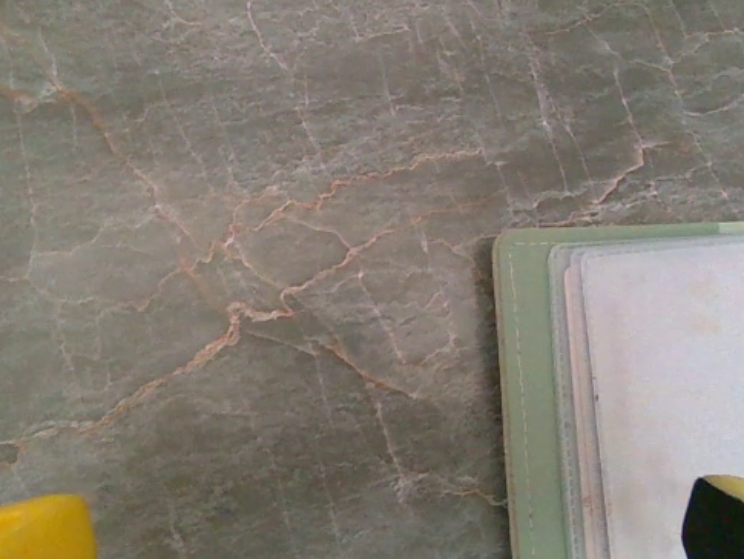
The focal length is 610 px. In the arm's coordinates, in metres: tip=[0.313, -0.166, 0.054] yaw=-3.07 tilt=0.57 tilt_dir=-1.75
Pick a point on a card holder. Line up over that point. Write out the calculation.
Card holder: pixel (533, 453)
Where the gripper would land: (358, 459)
Offset right in the image ≈ 0.040 m
Offset up in the image ≈ 0.000 m
Image right, in the arm's axes = (cos(yaw), sin(yaw)) = (cos(-3.07), sin(-3.07)) = (-0.997, -0.072)
Image up, in the arm's axes = (-sin(yaw), cos(yaw)) = (0.072, -0.997)
Move = offset right × image right + offset up × image up = 0.040 × (-0.997, -0.072) + 0.000 × (0.072, -0.997) = (-0.040, -0.003) m
New position = tip + move = (0.313, -0.166) + (-0.040, -0.003) = (0.273, -0.169) m
Distance to move = √((-0.040)² + (-0.003)²) = 0.040 m
Lined up before the move (within 0.02 m)? 0.040 ≥ 0.02, so no
